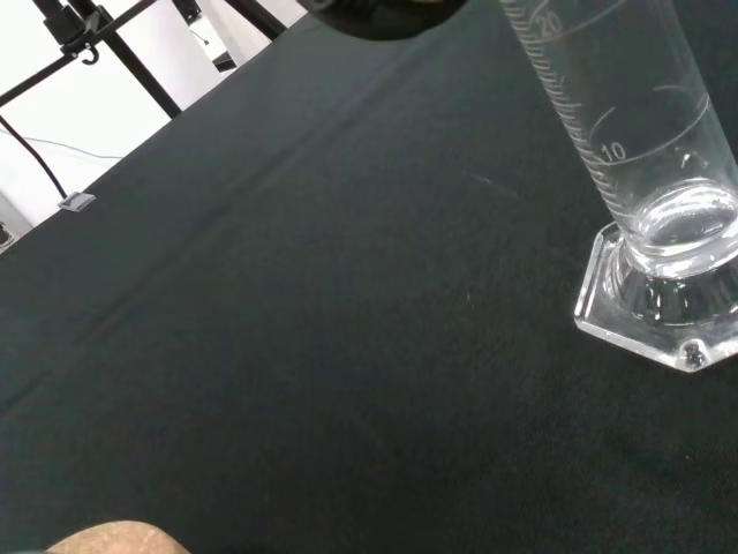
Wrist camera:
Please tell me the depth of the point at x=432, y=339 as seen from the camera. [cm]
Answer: roughly 22.3 centimeters
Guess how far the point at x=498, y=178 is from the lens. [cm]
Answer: roughly 27.9 centimeters
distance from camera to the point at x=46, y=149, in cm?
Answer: roughly 220.8 centimeters
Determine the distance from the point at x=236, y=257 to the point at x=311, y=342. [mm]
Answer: roughly 100 millimeters
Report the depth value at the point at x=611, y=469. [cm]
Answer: roughly 16.0 centimeters
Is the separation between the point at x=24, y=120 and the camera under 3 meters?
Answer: yes
